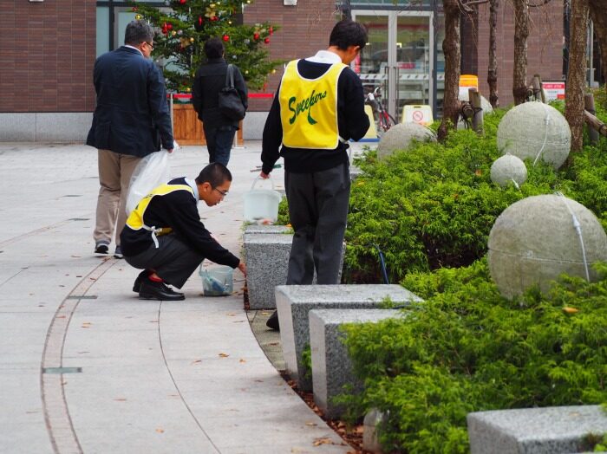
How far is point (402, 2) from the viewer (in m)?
43.2

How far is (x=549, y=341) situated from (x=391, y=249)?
528cm

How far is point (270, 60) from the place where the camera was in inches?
1562

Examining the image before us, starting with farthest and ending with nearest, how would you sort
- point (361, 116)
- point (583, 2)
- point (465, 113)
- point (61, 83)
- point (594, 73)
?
point (594, 73)
point (61, 83)
point (465, 113)
point (583, 2)
point (361, 116)

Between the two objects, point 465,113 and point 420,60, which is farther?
point 420,60

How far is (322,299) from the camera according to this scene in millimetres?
8105

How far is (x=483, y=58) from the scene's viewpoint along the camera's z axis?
43.3 meters

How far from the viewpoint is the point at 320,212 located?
9.79 m

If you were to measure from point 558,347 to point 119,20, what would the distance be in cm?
3445

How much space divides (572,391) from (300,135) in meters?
3.75

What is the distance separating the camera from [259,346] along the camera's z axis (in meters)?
9.47

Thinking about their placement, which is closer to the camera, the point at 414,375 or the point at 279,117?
the point at 414,375

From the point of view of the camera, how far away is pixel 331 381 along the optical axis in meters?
7.34

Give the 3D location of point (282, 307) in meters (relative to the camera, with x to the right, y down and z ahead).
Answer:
(-0.11, 0.42, 8.44)

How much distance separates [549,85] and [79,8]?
11474 millimetres

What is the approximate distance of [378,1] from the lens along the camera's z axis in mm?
42667

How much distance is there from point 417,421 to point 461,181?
28.3 feet

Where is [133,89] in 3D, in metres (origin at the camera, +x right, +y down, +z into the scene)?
(-1.47, -1.19, 13.97)

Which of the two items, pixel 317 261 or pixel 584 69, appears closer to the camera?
pixel 317 261

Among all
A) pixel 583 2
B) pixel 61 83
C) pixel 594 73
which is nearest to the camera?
pixel 583 2

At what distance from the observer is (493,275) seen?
8673 millimetres

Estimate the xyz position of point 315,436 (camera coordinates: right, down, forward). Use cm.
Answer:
(5, 91, 699)

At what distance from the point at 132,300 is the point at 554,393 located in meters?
5.64
